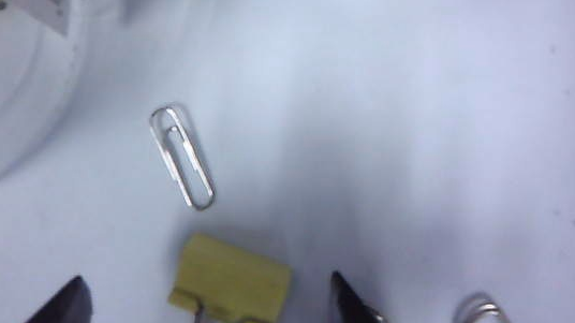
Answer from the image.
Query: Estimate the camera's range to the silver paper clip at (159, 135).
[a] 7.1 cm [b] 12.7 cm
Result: b
